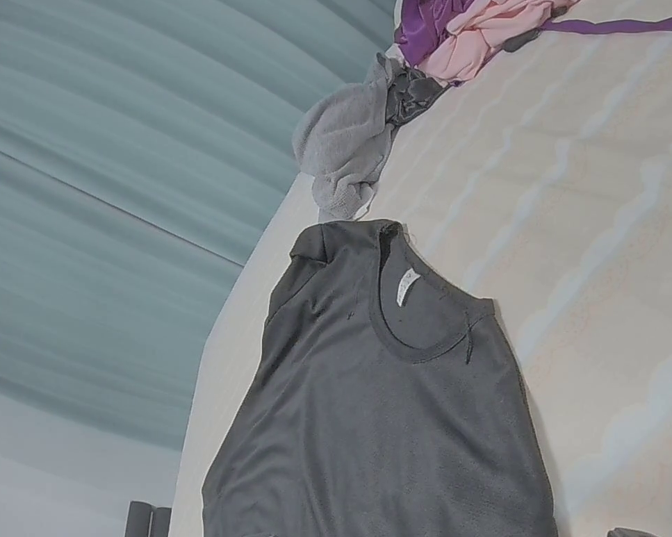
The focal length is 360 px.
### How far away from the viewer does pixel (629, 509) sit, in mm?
Approximately 82mm.

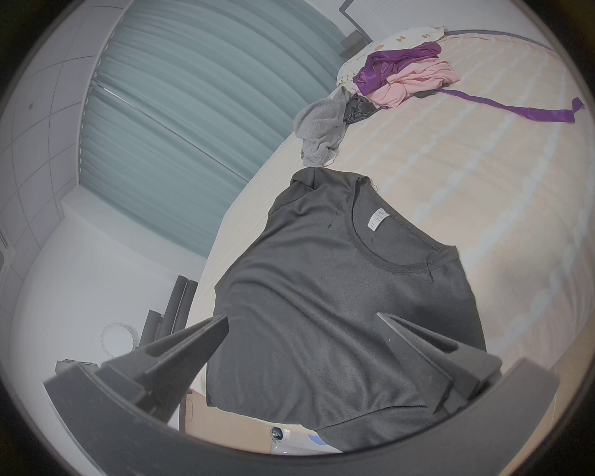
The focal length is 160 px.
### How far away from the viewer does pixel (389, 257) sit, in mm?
Approximately 168mm.

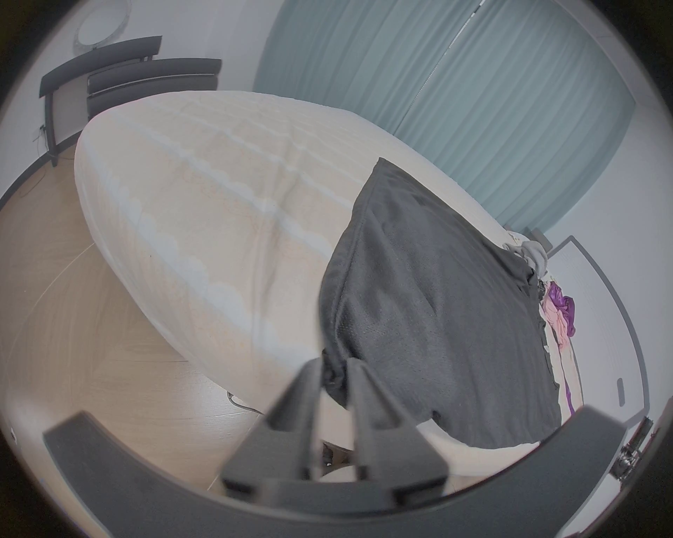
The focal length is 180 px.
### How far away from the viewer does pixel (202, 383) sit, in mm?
Approximately 339mm.

